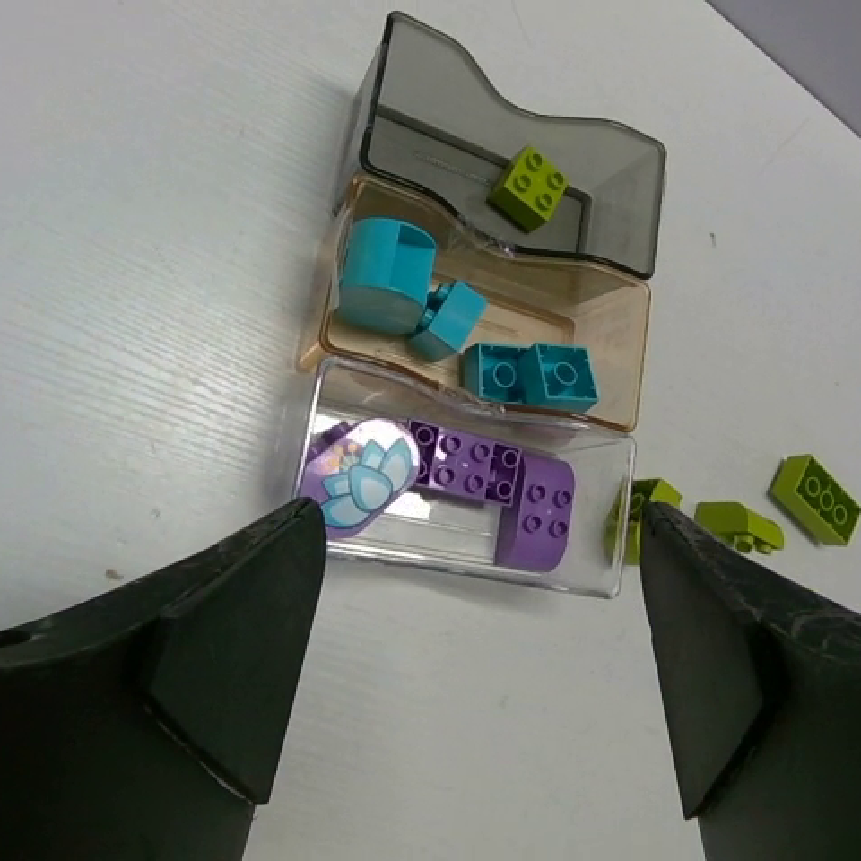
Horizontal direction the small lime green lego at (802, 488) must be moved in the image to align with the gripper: left.
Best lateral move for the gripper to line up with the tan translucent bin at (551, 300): right.
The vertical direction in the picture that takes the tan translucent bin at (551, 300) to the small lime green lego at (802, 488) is down.
